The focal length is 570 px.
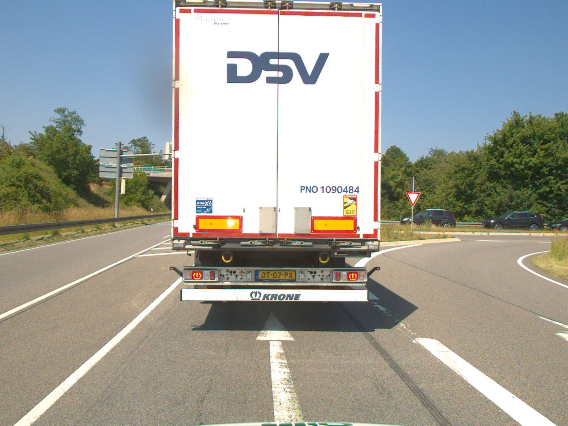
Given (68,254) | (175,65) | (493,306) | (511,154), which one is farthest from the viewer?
(511,154)

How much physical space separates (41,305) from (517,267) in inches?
539

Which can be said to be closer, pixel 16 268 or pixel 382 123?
pixel 382 123

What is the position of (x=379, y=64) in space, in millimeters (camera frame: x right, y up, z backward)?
(1161, 1731, -7002)

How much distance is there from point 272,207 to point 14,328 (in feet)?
11.7

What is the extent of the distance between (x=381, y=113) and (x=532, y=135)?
5001 cm

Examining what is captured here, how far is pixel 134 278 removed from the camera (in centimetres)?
1240

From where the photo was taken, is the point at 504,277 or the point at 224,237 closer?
the point at 224,237

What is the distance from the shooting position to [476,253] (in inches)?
889

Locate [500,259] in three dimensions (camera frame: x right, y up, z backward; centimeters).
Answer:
(756, -155, -2014)

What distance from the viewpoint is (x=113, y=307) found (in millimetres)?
8853

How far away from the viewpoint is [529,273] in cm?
1563

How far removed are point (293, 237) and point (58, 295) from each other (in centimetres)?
515

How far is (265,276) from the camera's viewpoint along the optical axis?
23.8 feet

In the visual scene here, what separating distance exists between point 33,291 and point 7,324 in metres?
2.94

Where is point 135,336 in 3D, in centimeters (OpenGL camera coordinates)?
(-176, -139, -679)

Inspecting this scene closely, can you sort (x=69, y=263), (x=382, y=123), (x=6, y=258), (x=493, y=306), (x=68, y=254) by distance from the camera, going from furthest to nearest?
(x=68, y=254)
(x=6, y=258)
(x=69, y=263)
(x=493, y=306)
(x=382, y=123)

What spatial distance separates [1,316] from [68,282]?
3.77 metres

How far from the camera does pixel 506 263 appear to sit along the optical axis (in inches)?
734

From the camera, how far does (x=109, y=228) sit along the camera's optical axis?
1472 inches

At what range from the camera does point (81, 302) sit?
9.24m

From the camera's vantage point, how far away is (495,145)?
5431cm
